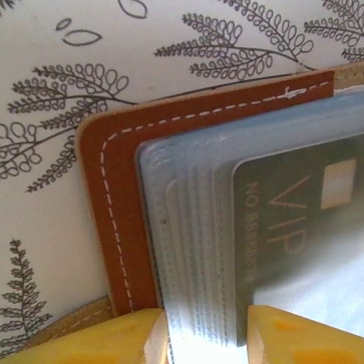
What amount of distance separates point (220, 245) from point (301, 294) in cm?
3.1

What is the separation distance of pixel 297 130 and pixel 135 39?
0.122 ft

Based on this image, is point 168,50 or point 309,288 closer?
point 168,50

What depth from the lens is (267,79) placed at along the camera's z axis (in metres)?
0.08

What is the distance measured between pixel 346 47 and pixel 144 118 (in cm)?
5.1

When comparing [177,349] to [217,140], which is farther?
[177,349]

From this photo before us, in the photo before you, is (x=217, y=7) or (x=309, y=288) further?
(x=309, y=288)

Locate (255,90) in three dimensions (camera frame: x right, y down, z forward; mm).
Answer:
(15, -19, 80)

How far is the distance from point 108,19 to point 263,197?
46mm

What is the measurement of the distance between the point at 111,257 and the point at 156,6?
4.9 centimetres

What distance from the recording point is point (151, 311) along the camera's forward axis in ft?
0.28

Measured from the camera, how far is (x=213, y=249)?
0.08 m

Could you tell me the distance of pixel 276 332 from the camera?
7.5 centimetres

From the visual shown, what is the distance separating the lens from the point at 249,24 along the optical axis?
0.08 m

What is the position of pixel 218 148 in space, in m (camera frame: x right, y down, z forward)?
(0.007, -0.006, 0.075)

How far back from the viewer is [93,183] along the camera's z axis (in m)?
0.07

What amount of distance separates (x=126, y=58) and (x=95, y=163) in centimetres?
2.0

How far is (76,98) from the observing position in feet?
0.23

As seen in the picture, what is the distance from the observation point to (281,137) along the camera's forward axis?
0.262 feet

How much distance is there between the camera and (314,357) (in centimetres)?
6.9

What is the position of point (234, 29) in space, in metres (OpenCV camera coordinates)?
(0.010, -0.030, 0.076)
